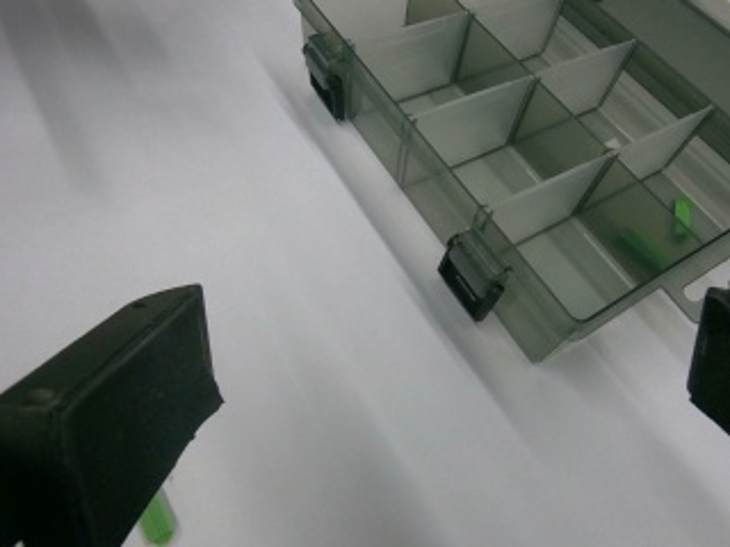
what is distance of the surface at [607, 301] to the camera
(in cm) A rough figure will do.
20
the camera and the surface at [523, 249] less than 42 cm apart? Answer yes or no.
Yes.
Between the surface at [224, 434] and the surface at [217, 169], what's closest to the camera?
surface at [224, 434]
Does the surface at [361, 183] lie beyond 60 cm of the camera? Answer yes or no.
No.
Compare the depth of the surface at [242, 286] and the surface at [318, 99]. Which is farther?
surface at [318, 99]
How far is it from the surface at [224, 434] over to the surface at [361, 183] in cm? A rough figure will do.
12
